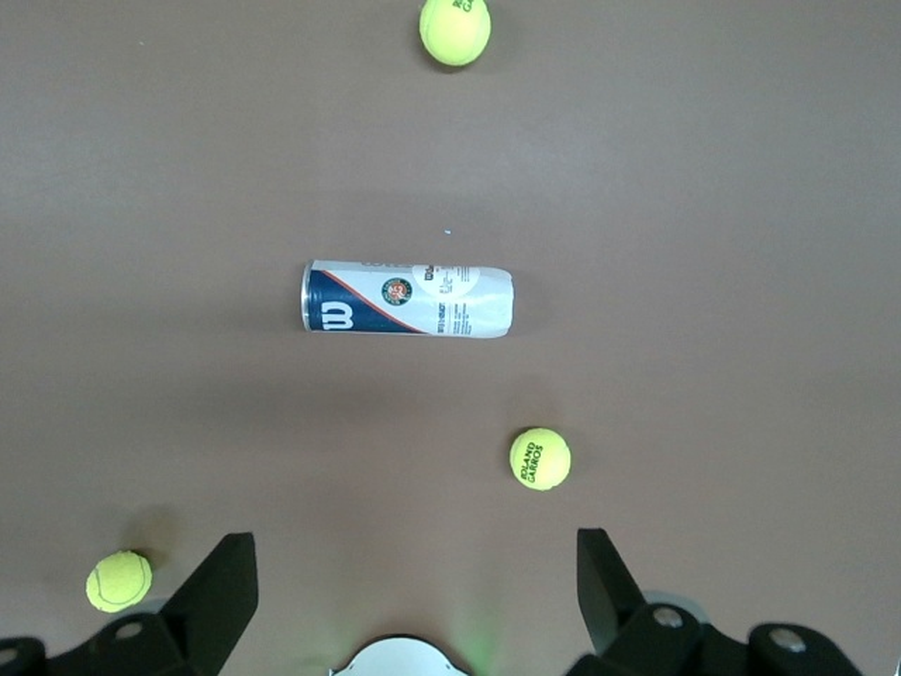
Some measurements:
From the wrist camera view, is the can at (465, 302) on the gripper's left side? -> no
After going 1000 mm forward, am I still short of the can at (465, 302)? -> no
